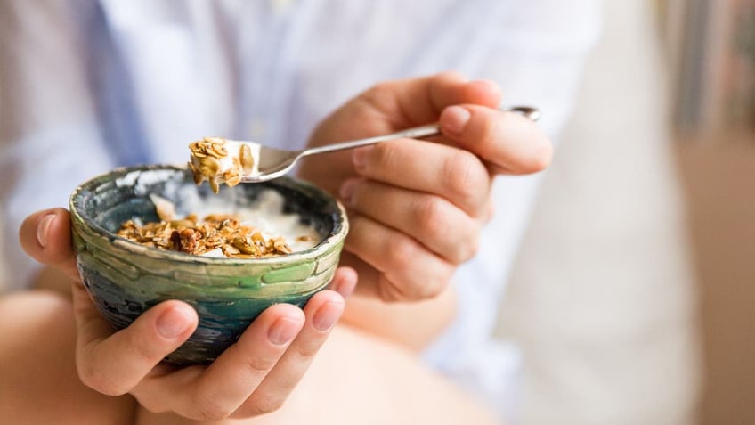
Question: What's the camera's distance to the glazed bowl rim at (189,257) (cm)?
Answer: 43.0 cm

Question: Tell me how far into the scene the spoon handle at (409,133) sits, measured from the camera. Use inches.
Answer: 22.0 in

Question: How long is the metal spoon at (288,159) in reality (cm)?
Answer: 14.5 cm

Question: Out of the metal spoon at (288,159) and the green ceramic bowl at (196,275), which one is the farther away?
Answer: the metal spoon

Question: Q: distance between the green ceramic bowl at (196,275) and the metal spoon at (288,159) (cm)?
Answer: 10.8 cm

